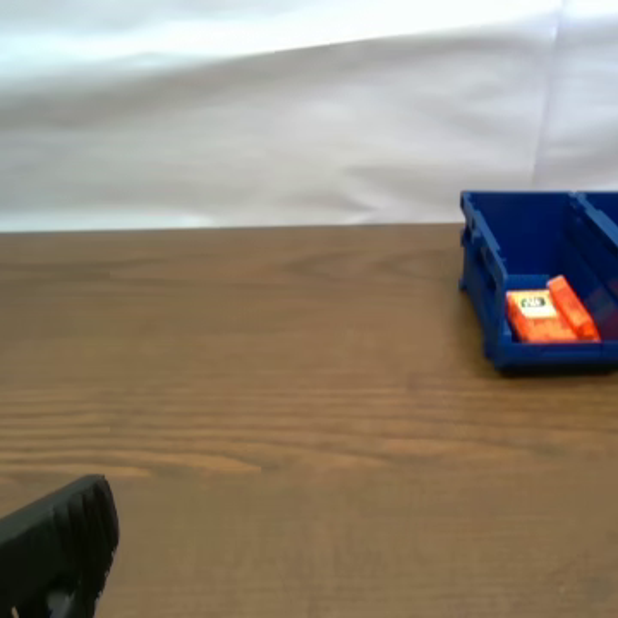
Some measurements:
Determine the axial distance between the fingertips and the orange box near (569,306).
29.6 centimetres
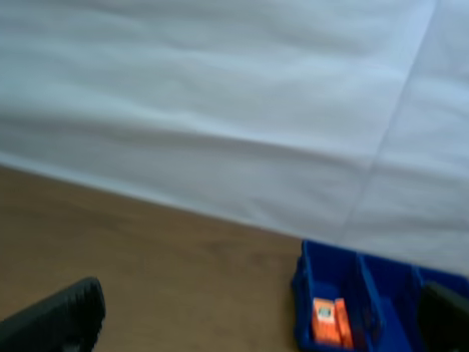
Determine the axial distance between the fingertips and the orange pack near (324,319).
25.7 centimetres
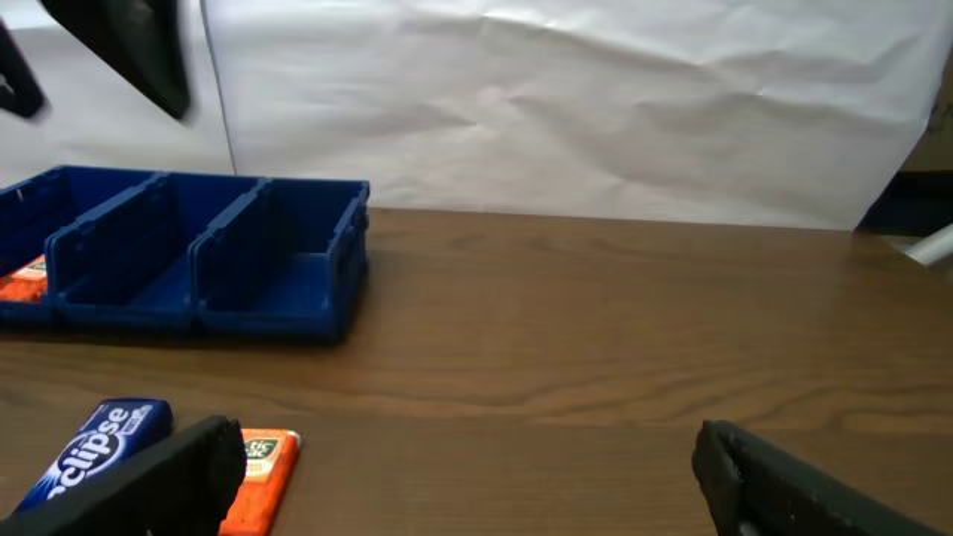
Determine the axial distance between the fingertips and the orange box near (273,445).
12.0 centimetres
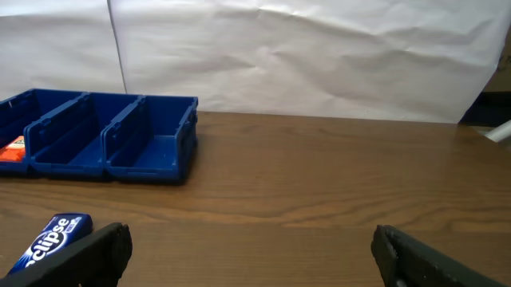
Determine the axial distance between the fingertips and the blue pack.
12.1 centimetres
